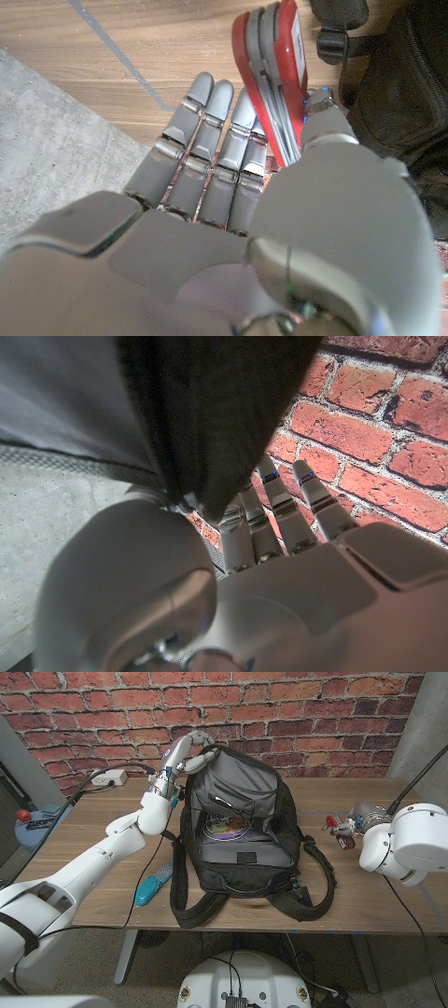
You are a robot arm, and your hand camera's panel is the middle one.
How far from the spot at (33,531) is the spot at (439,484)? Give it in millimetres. It's about 1235 millimetres.
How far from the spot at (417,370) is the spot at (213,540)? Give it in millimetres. It's about 689 millimetres.
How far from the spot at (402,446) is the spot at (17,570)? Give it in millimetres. It's about 1295 millimetres.
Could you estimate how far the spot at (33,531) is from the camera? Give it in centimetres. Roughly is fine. Somewhere near 89 centimetres.
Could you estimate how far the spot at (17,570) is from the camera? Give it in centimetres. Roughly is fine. I'd estimate 91 centimetres.
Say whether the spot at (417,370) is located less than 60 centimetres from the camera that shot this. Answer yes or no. yes
